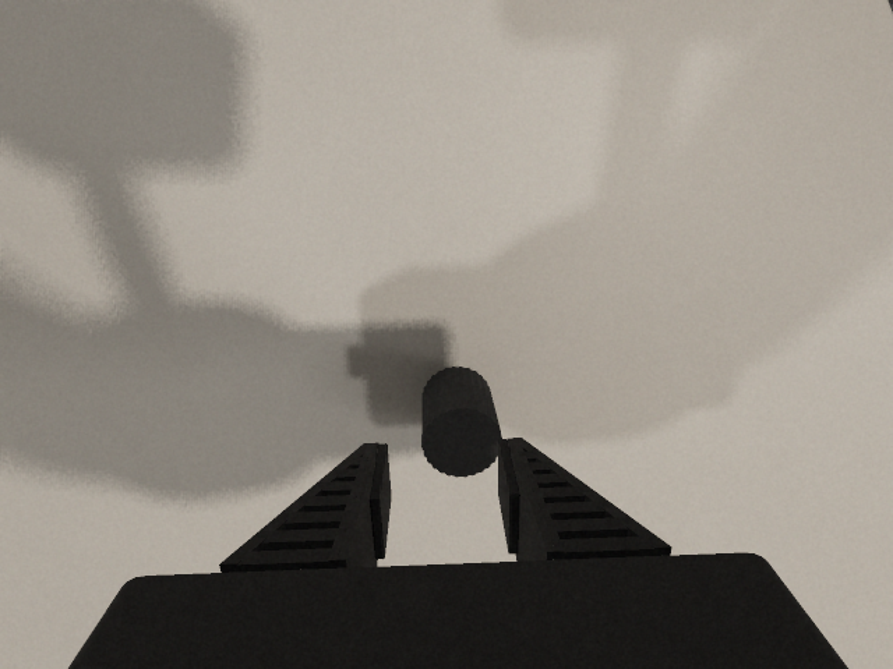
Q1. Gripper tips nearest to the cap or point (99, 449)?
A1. the cap

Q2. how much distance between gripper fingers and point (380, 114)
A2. 9.9 cm

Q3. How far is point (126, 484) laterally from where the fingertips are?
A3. 11.4 cm left

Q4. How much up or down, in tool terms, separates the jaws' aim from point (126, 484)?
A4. 4.1 cm down

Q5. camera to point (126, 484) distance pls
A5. 19.4 cm

